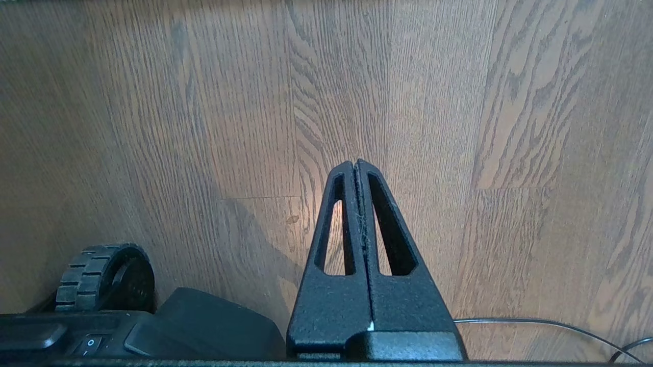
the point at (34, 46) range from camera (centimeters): 40.4
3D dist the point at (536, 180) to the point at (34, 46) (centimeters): 68.6
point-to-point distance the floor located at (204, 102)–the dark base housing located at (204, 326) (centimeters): 31.1
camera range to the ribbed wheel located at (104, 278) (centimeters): 42.7
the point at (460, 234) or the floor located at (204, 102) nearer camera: floor located at (204, 102)
